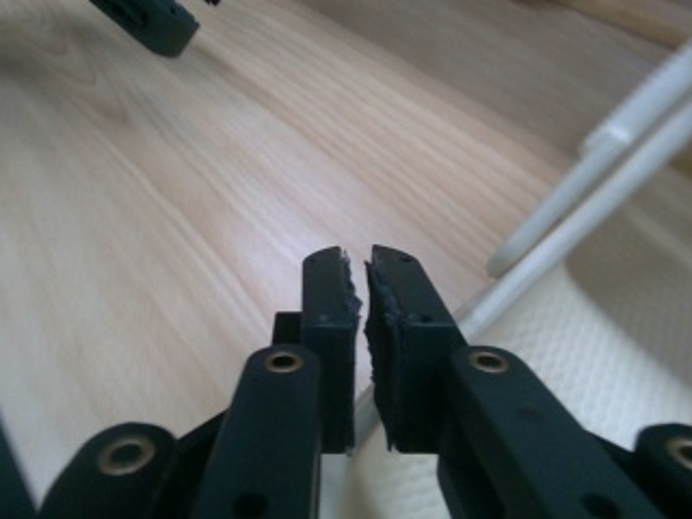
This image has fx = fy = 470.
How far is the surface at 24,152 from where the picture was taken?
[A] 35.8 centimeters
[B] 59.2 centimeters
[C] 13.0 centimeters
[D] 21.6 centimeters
D

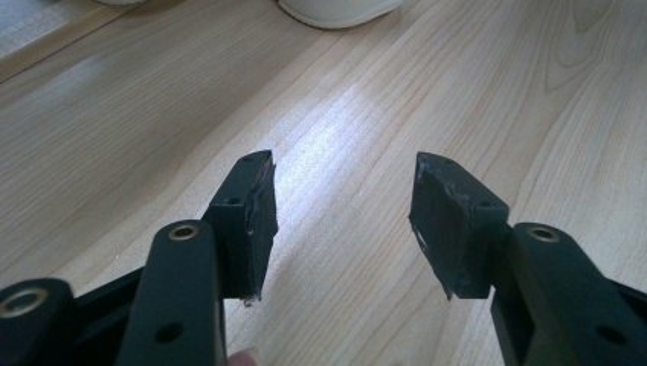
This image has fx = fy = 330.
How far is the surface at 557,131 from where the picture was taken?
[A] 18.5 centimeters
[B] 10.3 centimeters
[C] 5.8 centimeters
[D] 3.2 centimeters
A

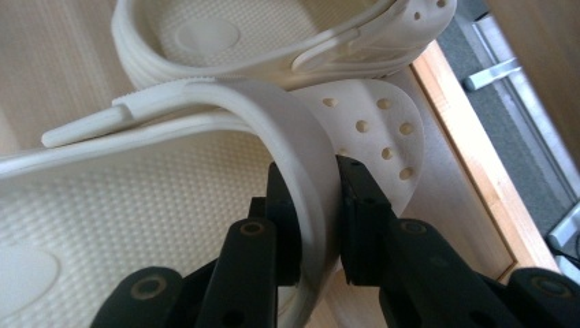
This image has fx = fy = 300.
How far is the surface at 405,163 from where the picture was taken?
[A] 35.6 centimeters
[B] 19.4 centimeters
B

